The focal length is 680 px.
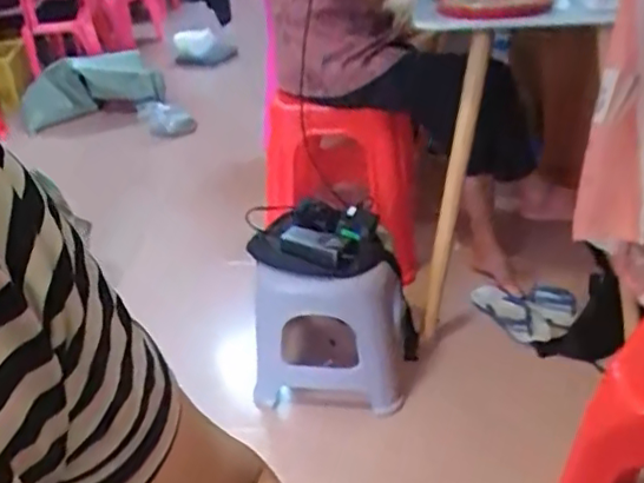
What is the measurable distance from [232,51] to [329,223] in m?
1.725

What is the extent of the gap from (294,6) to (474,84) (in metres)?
0.398

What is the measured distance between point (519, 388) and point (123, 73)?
78.72 inches

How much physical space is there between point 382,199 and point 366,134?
8.70 inches

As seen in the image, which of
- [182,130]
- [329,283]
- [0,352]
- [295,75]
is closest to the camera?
[0,352]

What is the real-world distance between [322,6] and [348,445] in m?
1.138

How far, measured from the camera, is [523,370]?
59.81 inches

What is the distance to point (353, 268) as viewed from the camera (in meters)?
1.252

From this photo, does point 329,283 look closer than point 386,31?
Yes

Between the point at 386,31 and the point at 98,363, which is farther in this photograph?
the point at 386,31

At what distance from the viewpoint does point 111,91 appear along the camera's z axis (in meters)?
2.742

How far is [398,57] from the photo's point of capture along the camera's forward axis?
148.3cm

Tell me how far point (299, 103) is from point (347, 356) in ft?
1.941

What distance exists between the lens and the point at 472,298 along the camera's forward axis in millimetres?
1700

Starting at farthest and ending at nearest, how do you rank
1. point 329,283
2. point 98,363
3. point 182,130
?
point 182,130 > point 329,283 > point 98,363

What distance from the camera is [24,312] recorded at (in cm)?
20.3

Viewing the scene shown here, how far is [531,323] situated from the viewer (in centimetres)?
154.6

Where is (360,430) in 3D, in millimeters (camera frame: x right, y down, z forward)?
(101, 500, 1793)

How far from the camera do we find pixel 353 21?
3.976 feet

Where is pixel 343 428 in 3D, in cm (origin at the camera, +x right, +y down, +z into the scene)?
(5.8, 49.9, 181.1)

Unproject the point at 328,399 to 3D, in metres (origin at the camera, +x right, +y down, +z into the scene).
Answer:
(0.013, 0.330, 1.411)

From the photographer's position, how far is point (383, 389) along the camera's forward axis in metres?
1.347

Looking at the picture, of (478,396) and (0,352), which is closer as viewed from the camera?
(0,352)
